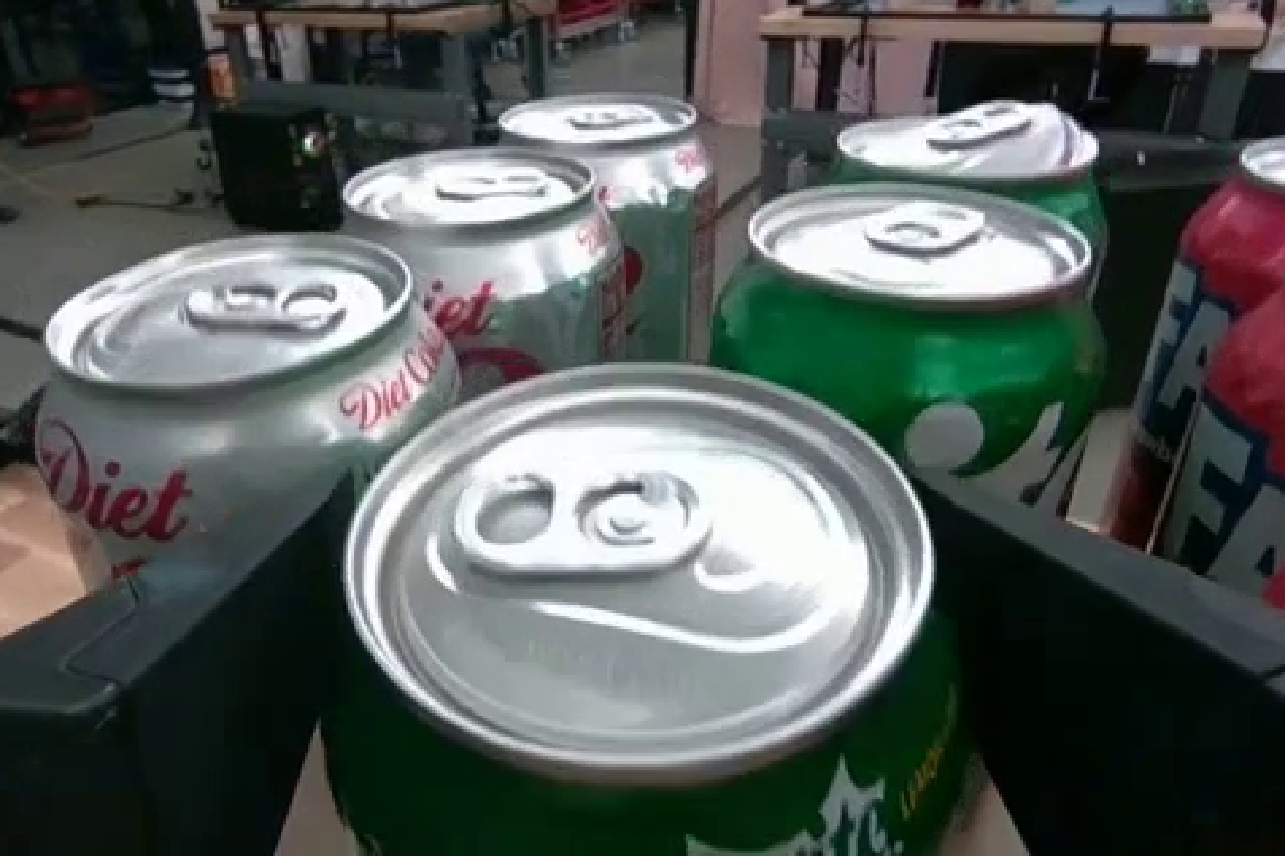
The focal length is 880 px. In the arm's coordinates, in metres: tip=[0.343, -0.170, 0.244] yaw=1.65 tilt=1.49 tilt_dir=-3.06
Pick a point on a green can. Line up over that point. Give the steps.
Green can: pixel (635, 592)
Spot straight below the gripper: (649, 512)
Gap right in the image ~ -0.003 m
Gap up in the image ~ -0.028 m
Image right, in the arm's axes = (cos(yaw), sin(yaw)) = (cos(1.65), sin(1.65)) = (-0.079, 0.997)
Image up, in the arm's axes = (-sin(yaw), cos(yaw)) = (-0.997, -0.079)
Move = gap right * image right + gap up * image up = -0.003 * (-0.079, 0.997) + (-0.028) * (-0.997, -0.079) = (0.028, -0.001) m
Goal = tip + move = (0.343, -0.170) + (0.028, -0.001) = (0.371, -0.171) m
Distance to move = sqrt(0.028**2 + (-0.001)**2) = 0.028 m
Already lined up (within 0.02 m)? 0.028 >= 0.02, so no
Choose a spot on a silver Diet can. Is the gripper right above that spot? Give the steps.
Silver Diet can: pixel (220, 411)
Spot straight below the gripper: (649, 512)
Gap right in the image ~ -0.054 m
Gap up in the image ~ 0.007 m
Image right, in the arm's axes = (cos(yaw), sin(yaw)) = (cos(1.65), sin(1.65)) = (-0.079, 0.997)
Image up, in the arm's axes = (-sin(yaw), cos(yaw)) = (-0.997, -0.079)
Move = gap right * image right + gap up * image up = -0.054 * (-0.079, 0.997) + 0.007 * (-0.997, -0.079) = (-0.003, -0.054) m
Goal = tip + move = (0.343, -0.170) + (-0.003, -0.054) = (0.340, -0.224) m
Distance to move = sqrt((-0.003)**2 + (-0.054)**2) = 0.054 m
Lined up (within 0.02 m)? 0.054 >= 0.02, so no
